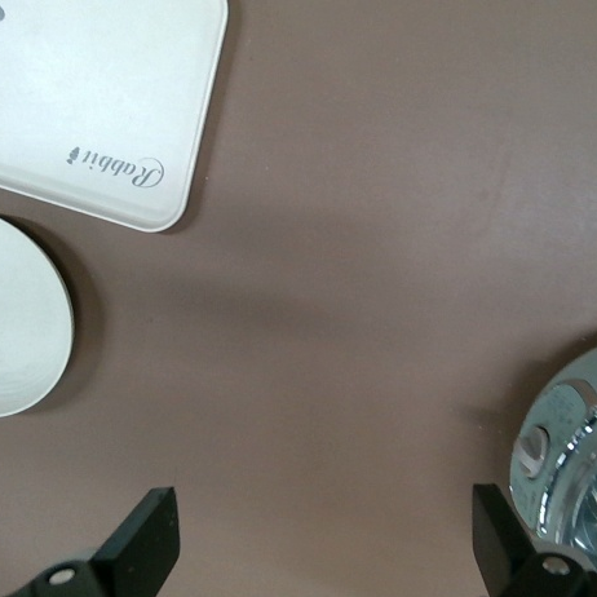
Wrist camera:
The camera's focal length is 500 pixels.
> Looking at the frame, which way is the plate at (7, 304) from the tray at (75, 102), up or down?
Down
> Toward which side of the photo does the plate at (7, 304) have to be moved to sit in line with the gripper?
Right
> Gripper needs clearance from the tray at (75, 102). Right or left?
Right
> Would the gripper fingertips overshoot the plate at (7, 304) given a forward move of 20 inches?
Yes
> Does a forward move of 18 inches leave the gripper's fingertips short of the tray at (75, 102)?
No
